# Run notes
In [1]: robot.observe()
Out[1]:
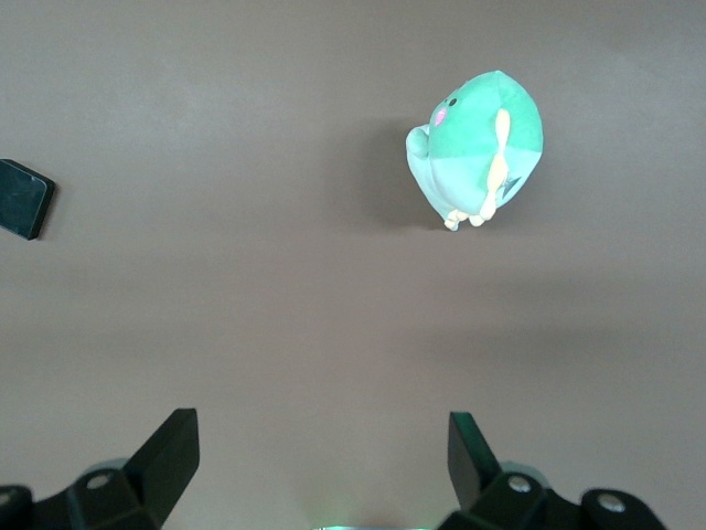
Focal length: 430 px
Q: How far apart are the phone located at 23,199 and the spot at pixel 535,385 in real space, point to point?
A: 73 cm
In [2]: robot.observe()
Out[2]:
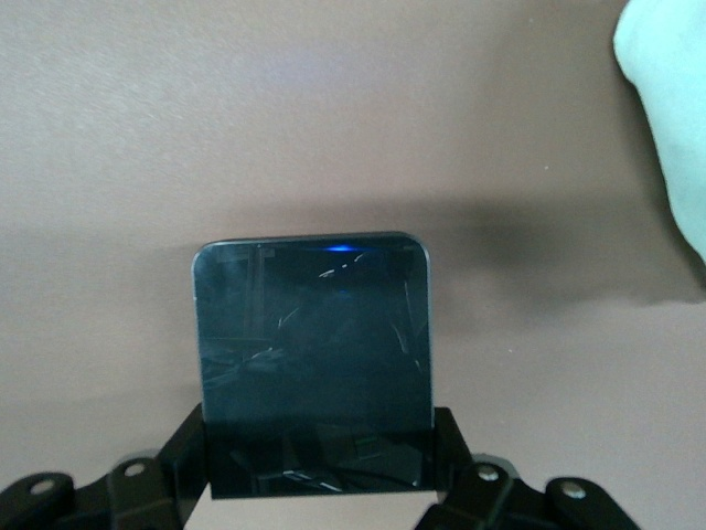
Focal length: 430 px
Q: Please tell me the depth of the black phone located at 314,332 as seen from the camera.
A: 13 cm
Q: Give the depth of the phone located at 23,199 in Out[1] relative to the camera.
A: 55 cm
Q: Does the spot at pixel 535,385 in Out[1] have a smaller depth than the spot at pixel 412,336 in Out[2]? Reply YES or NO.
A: NO
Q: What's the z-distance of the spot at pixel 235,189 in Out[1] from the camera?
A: 56 cm
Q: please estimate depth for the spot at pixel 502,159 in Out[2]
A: 17 cm
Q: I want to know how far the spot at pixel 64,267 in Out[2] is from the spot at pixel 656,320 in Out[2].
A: 25 cm
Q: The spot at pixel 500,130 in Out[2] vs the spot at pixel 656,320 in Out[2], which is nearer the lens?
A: the spot at pixel 500,130 in Out[2]
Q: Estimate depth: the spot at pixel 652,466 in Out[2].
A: 21 cm
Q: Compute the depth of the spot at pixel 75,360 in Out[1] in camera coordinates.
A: 61 cm
